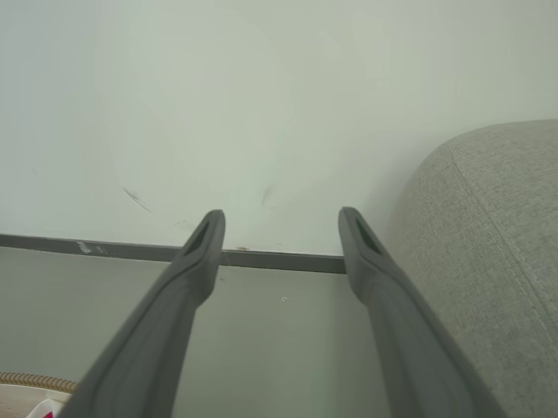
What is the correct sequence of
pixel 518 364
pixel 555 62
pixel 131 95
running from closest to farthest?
pixel 518 364
pixel 555 62
pixel 131 95

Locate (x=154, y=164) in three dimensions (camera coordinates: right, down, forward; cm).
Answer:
(-20.3, -7.3, 46.5)

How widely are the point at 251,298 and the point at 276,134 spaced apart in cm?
31.3

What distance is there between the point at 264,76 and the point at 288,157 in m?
0.11

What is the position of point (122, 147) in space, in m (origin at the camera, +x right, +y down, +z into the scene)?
(-0.251, -0.099, 0.451)

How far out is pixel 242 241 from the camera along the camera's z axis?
0.56 meters

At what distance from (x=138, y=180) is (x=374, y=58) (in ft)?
1.34

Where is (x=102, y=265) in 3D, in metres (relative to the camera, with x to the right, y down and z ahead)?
(-0.402, 0.128, 0.635)

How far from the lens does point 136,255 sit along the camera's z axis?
0.63 m

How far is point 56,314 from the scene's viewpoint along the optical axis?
53.8 centimetres

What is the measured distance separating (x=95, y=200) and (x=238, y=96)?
379 millimetres

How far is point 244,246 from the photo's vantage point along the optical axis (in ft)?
1.85

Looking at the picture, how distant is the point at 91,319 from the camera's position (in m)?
0.53

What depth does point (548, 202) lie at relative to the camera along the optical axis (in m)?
0.17

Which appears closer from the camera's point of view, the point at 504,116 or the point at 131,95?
the point at 504,116

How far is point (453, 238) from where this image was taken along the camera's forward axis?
210 mm

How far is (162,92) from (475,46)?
1.198 ft

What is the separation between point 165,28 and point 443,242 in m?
0.36

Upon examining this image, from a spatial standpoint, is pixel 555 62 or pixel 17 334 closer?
pixel 555 62

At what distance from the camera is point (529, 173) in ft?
0.64

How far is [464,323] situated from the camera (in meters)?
0.18

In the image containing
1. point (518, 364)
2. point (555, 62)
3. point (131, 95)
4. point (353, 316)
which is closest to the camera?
point (518, 364)
